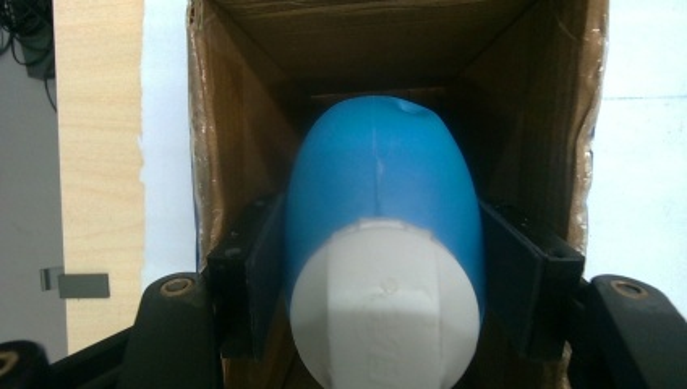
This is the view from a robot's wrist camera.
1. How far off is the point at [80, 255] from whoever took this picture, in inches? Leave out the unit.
11.6
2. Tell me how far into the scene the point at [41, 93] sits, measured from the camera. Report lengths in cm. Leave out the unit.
106.0
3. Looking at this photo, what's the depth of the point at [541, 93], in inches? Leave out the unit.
3.7
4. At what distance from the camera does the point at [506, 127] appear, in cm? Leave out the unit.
11.8
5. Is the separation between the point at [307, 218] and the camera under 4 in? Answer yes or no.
yes
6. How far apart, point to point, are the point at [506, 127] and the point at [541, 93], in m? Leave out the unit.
0.024
